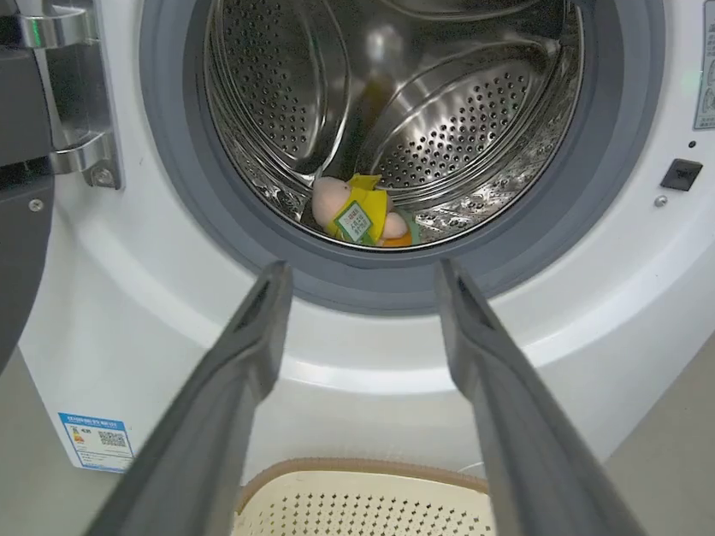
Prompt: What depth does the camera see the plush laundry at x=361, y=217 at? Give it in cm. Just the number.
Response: 48.6

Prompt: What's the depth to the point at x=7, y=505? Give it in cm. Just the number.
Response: 47.2

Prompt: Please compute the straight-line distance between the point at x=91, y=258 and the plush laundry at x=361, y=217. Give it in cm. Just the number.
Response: 26.3

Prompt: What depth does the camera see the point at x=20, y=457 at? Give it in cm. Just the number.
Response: 51.2

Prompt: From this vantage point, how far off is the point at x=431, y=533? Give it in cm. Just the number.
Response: 46.0

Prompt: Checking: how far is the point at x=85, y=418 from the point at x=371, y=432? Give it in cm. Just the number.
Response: 29.6

